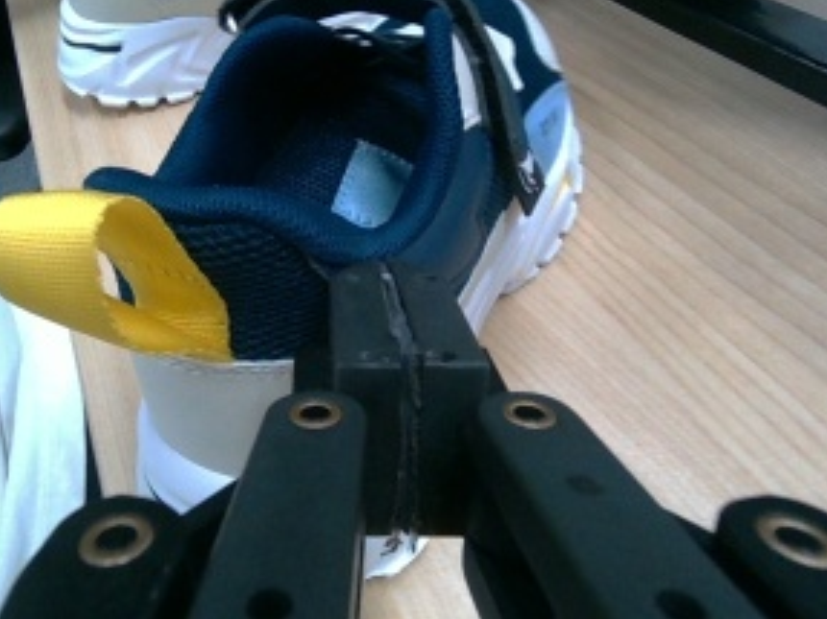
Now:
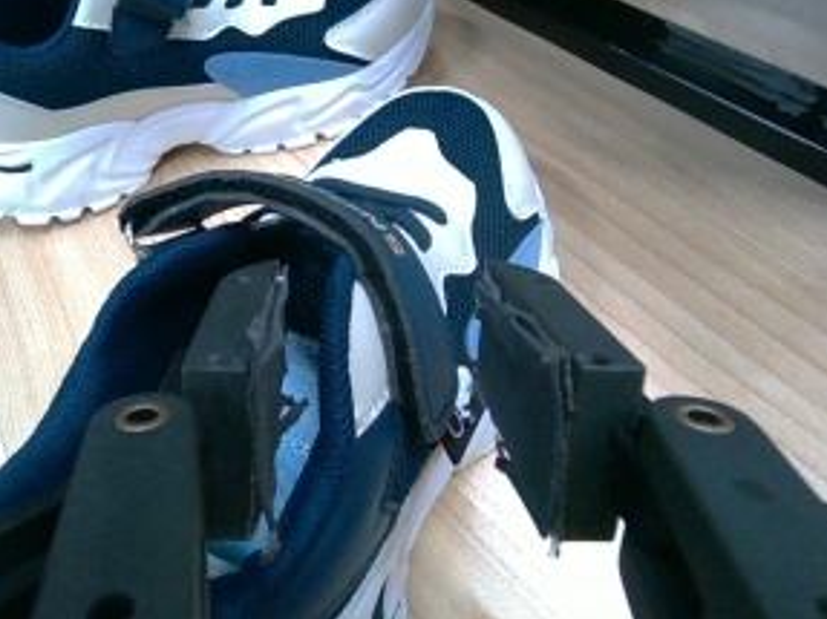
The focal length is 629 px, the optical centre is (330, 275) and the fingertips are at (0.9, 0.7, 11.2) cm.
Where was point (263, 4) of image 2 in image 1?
out of view
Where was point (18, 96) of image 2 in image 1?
out of view
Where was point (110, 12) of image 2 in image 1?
out of view
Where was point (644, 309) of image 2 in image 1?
[678, 213]
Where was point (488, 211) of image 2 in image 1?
[524, 55]
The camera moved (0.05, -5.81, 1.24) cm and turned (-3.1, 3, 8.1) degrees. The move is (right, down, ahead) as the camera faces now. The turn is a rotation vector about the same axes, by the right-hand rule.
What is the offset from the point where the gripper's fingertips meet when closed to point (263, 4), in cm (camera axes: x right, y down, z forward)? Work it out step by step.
In image 1: out of view, so can't triangulate
Depth by eye ≈ 24.9 cm
Right of the camera = (x − centre x) × depth ÷ focal length = (263 − 330) × 24.9 ÷ 629 = -2.7 cm
Down from the camera = (y − centre y) × depth ÷ focal length = (4 − 275) × 24.9 ÷ 629 = -10.7 cm
Offset = (right, down, depth) − fingertips = (-2.7, -10.7, 24.9) − (0.9, 0.7, 11.2) = (-3.6, -11.4, 13.7) cm
Between the fingers? no
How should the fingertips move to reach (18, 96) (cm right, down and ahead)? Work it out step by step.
In image 1: out of view, so can't triangulate
Depth by eye ≈ 24.0 cm
Right of the camera = (x − centre x) × depth ÷ focal length = (18 − 330) × 24.0 ÷ 629 = -11.9 cm
Down from the camera = (y − centre y) × depth ÷ focal length = (96 − 275) × 24.0 ÷ 629 = -6.8 cm
Offset = (right, down, depth) − fingertips = (-11.9, -6.8, 24.0) − (0.9, 0.7, 11.2) = (-12.8, -7.5, 12.8) cm
Between the fingers? no
